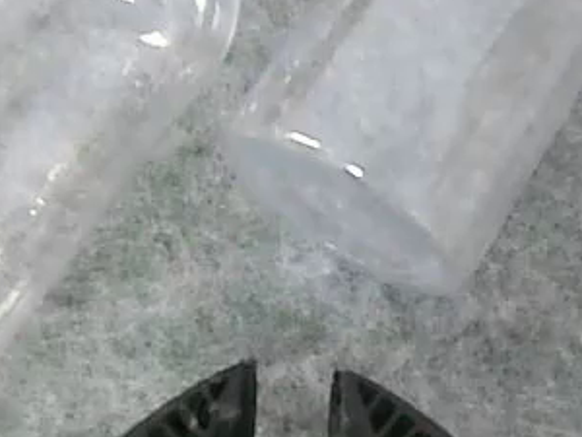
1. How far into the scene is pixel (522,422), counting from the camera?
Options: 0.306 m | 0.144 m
0.144 m
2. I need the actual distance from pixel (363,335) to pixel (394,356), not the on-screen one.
0.006 m.
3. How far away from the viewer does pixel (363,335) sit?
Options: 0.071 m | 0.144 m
0.144 m
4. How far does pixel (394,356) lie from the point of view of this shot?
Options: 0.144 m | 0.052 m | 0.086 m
0.144 m
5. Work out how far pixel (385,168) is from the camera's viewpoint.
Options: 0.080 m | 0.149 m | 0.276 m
0.149 m
